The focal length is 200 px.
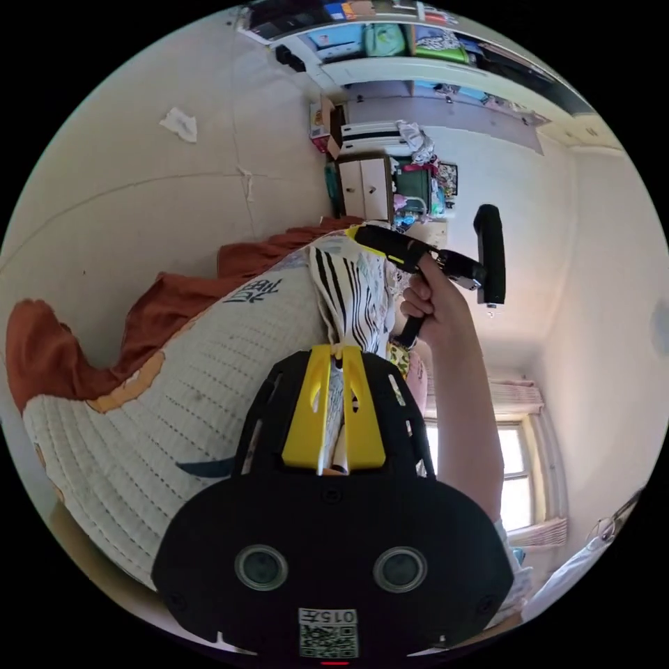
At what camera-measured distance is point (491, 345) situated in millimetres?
2328

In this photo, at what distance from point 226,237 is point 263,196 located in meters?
0.33

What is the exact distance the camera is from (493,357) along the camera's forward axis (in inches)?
95.14

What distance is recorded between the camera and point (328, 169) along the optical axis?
4.271 feet

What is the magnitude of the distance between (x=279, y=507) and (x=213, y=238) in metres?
0.76

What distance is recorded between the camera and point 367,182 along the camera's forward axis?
1.31m

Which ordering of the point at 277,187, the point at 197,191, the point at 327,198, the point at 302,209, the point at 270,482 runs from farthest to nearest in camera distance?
the point at 327,198, the point at 302,209, the point at 277,187, the point at 197,191, the point at 270,482

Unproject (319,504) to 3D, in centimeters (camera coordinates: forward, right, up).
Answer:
(4.3, -0.5, -4.5)

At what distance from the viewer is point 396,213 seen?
5.115 feet

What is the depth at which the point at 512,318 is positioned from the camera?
199.4cm

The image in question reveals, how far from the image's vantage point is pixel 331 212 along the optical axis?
60.08 inches

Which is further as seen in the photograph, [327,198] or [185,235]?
[327,198]

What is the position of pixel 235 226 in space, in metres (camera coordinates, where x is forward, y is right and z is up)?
(0.626, -0.396, 0.444)

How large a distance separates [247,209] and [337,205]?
3.834 feet

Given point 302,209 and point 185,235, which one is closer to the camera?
point 185,235

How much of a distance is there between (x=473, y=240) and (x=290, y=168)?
83.08 inches

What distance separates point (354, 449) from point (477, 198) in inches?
105.49

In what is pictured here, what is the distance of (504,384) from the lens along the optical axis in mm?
2158

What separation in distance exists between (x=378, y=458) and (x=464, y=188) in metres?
2.65

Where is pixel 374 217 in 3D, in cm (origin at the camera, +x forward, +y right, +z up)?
(150.6, 32.5, 108.0)

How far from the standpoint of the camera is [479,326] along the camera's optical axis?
2267mm

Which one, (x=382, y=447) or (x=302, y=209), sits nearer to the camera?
(x=382, y=447)

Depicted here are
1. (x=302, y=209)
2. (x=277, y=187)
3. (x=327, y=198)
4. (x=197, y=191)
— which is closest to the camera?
(x=197, y=191)
